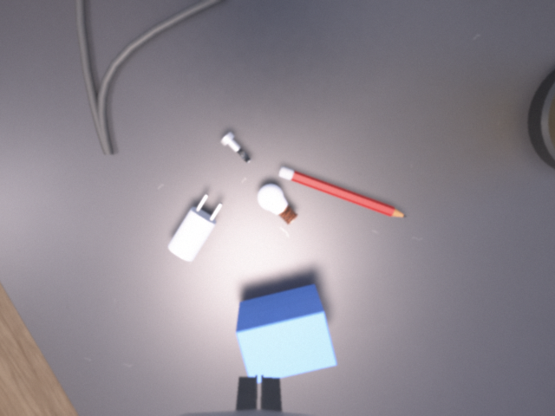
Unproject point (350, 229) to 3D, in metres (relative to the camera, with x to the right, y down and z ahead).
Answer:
(0.058, 0.017, 0.362)

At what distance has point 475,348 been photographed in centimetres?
38.4

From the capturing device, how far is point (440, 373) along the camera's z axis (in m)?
0.39

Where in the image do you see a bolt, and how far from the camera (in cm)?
(235,146), 33.9 cm

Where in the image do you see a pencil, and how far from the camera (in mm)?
[339, 192], 349 mm

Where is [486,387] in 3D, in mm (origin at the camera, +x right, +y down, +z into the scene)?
(177, 153, 391)

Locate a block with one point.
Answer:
[284,334]

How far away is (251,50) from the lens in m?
0.34

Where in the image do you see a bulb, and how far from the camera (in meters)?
(276, 203), 0.338 meters

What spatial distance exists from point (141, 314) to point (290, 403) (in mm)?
149

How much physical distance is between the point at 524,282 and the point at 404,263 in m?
0.10

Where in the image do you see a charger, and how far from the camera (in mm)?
(192,232), 334 mm

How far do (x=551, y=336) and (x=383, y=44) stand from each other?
276 millimetres

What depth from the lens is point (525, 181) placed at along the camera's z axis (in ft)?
1.18

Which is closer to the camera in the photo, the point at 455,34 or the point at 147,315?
the point at 455,34

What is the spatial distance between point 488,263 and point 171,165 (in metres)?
0.27

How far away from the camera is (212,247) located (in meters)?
0.36

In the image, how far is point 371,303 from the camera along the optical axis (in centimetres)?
37.4

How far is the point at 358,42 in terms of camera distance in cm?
33.7

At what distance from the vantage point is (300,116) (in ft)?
1.13
